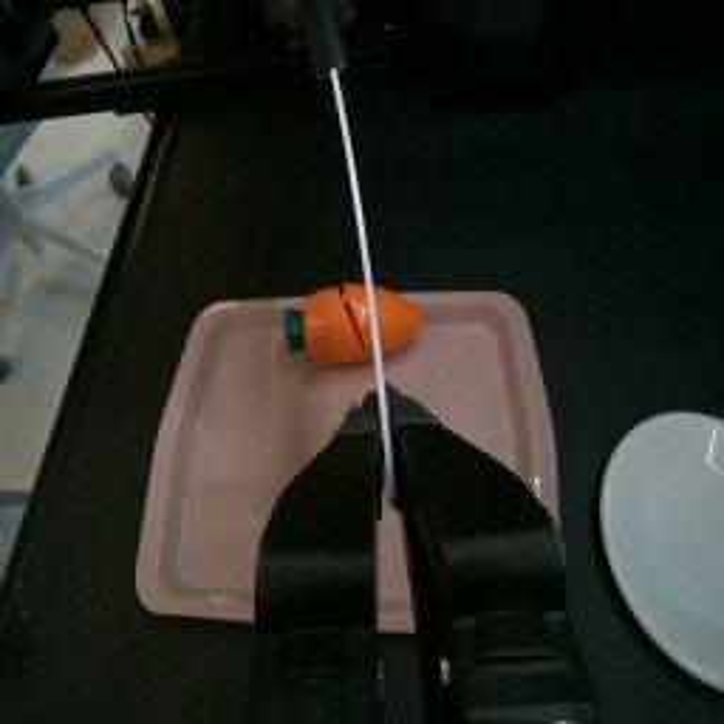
For the log: distance between the pink tray at (202, 538) and the surface at (199, 448), in cm? Answer in JSON. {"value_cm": 4.6}
Now find how far the surface at (244, 530) is from the surface at (49, 255). (in cm) Answer in JSON. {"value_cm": 152.6}
Is the pink tray at (202, 538) farther from the camera than the surface at (89, 137)? Answer in JSON. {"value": false}
Of the surface at (97, 173) and the surface at (244, 530), which sits deeper in the scene? Answer in JSON. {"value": "surface at (97, 173)"}
